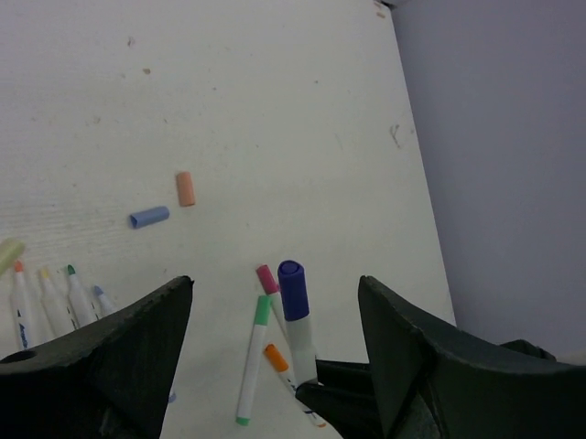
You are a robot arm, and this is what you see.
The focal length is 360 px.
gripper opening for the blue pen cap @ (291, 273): 1cm
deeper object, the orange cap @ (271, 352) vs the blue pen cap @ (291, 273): the orange cap
